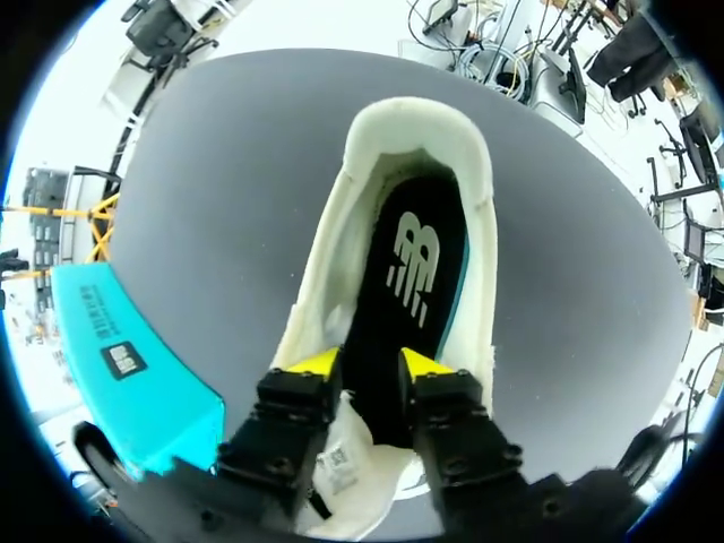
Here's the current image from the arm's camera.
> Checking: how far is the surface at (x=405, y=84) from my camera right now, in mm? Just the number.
167
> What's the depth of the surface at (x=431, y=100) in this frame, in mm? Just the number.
165
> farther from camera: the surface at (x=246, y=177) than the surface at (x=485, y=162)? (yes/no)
yes
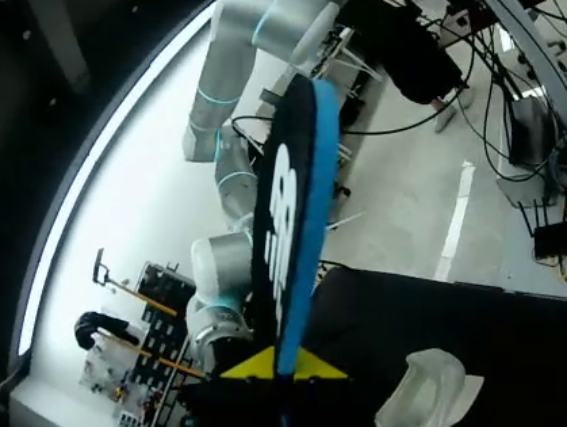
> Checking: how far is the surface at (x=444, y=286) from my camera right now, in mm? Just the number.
429
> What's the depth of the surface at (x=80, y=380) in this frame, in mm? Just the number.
2620
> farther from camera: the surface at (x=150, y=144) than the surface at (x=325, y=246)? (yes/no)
yes
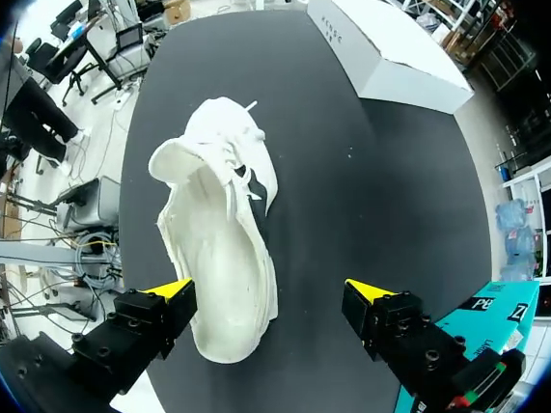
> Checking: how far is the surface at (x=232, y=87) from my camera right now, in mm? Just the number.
296
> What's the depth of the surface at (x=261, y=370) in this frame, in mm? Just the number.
205
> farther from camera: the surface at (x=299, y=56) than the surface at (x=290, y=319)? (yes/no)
yes
